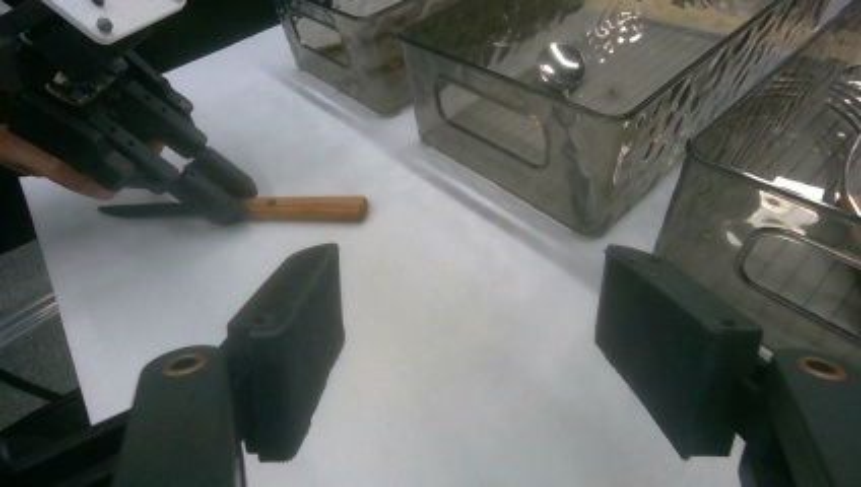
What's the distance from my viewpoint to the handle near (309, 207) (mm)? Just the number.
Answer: 270
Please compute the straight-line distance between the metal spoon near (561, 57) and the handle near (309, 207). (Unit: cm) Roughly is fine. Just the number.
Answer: 22
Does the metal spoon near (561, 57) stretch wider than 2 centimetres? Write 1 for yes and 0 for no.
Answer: 1
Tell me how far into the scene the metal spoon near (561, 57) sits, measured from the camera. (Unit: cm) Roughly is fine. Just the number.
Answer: 33
